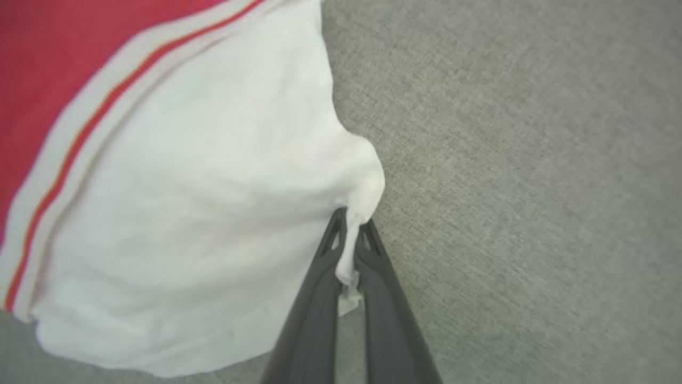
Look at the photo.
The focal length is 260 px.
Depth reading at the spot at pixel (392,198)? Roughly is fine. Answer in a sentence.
I'd say 11 cm.
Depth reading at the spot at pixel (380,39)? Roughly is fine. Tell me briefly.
Maybe 11 cm.
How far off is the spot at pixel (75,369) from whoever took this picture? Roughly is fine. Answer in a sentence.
I'd estimate 11 cm.
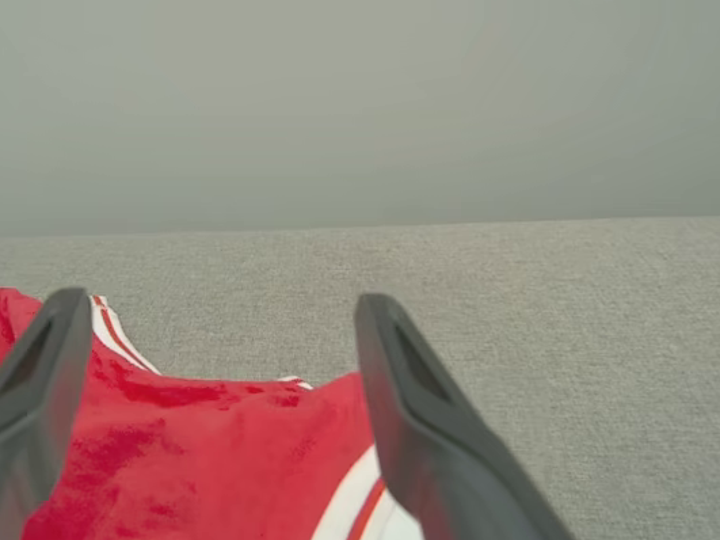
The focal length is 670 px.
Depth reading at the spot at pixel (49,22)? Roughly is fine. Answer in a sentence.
I'd say 60 cm.
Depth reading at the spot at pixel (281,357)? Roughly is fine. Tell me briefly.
Maybe 33 cm.
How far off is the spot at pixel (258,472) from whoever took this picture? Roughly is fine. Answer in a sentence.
I'd estimate 20 cm.
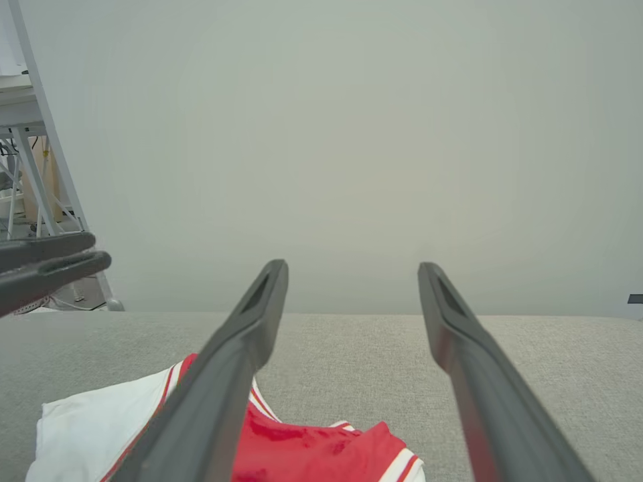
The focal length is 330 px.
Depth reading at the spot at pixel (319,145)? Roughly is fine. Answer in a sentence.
I'd say 60 cm.
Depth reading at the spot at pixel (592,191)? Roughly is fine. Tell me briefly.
Maybe 51 cm.
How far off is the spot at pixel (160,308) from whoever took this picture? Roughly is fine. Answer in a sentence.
I'd estimate 84 cm.
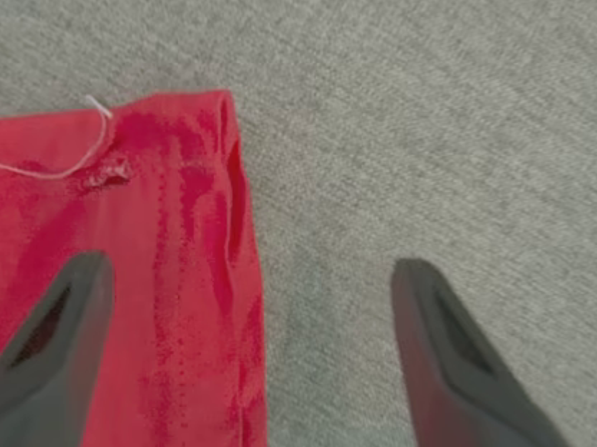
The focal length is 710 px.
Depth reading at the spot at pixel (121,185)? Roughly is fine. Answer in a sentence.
I'd say 15 cm.
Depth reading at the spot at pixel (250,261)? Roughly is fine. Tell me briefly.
Maybe 16 cm.
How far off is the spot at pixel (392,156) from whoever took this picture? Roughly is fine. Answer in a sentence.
I'd estimate 17 cm.
